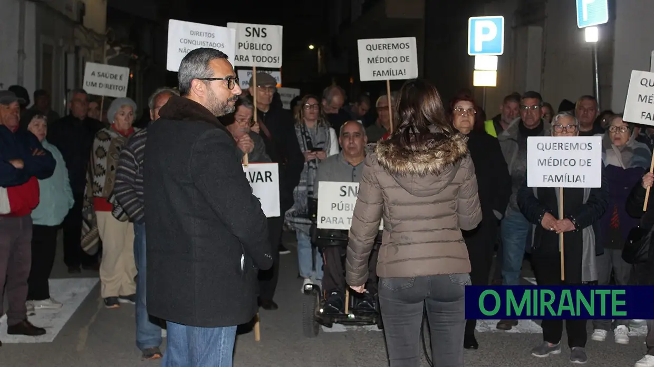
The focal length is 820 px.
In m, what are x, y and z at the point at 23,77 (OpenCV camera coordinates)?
(-6.26, -2.20, 16.94)

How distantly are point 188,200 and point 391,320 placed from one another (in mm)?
1354

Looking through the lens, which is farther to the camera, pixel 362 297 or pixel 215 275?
pixel 362 297

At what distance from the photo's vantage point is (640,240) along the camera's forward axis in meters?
6.90

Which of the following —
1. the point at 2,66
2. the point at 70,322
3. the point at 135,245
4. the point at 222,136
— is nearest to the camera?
the point at 222,136

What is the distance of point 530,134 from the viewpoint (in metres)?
8.88

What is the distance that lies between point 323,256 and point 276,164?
0.95 meters

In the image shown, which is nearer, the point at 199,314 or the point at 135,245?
the point at 199,314

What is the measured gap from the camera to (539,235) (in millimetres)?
7090

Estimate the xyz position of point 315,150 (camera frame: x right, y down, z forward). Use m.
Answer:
(-0.13, -0.39, 9.60)

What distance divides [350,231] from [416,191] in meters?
0.48

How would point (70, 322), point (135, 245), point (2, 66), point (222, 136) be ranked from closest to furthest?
point (222, 136) → point (135, 245) → point (70, 322) → point (2, 66)

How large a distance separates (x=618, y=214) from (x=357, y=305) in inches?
105

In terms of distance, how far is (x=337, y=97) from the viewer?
1228 cm

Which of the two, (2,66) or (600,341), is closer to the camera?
(600,341)

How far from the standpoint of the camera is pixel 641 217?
23.2 ft

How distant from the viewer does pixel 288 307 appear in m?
8.86

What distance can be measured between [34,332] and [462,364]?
14.6 feet

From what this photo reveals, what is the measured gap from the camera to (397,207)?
446cm

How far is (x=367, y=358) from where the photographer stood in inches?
274

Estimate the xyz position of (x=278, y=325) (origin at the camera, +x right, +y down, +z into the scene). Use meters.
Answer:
(-0.48, 1.40, 8.07)

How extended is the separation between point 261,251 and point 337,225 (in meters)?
3.32

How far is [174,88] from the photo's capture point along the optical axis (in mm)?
6738
